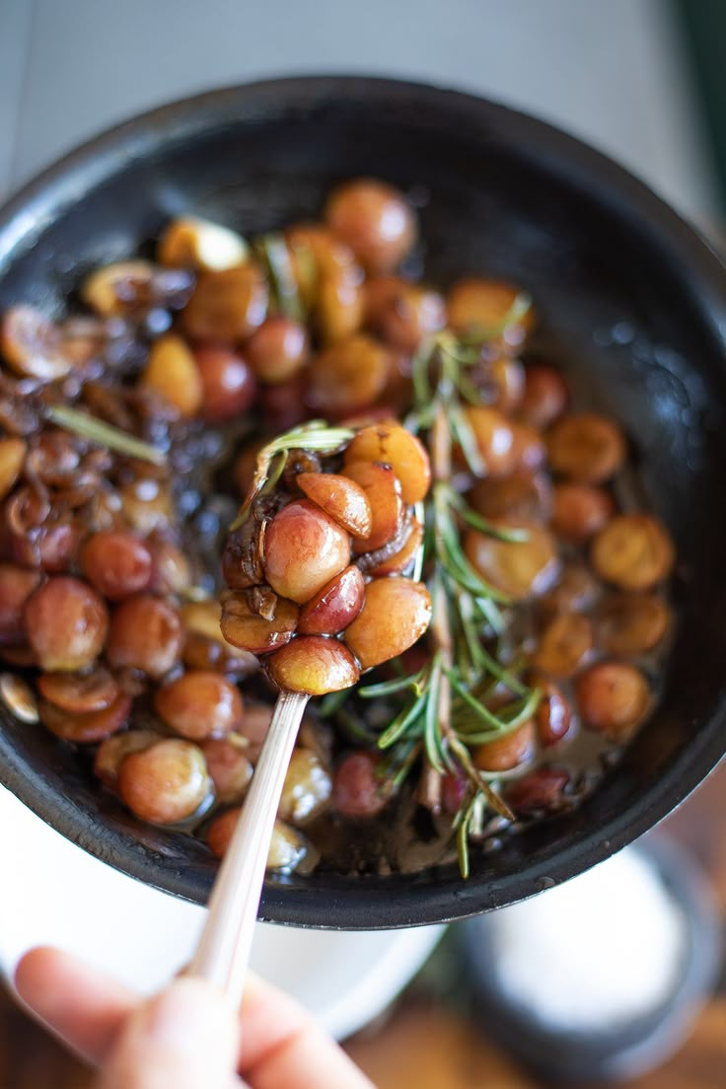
**How wide do my fingers need to spread to hold the rosemary stem at (439, 610)? Answer in a sentence.**
The physical width of the rosemary stem at (439, 610) comes out to 0.3 centimeters.

**Along whichever side is longest, how long is the rosemary stem at (439, 610)? Answer in a sentence.**
In real life, the rosemary stem at (439, 610) is about 11.0 centimeters long.

**What does the rosemary sprig at (455, 589) measure lengthwise? Answer in a sentence.**
The length of the rosemary sprig at (455, 589) is about 14.0 centimeters.

